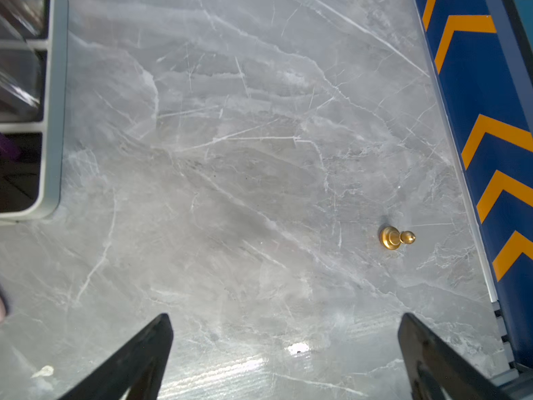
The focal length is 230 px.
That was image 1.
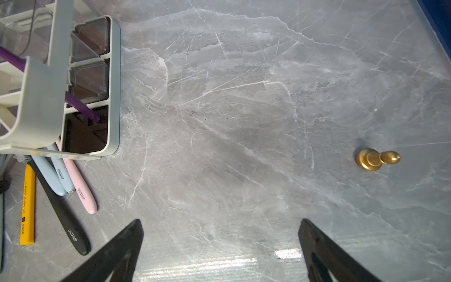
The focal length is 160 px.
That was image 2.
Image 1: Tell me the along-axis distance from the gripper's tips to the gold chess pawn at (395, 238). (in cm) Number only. 15.1
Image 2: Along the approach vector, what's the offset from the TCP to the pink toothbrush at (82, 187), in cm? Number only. 11.0
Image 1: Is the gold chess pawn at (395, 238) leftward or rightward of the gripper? right
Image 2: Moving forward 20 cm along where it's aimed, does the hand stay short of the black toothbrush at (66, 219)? no
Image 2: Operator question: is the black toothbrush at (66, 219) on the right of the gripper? no
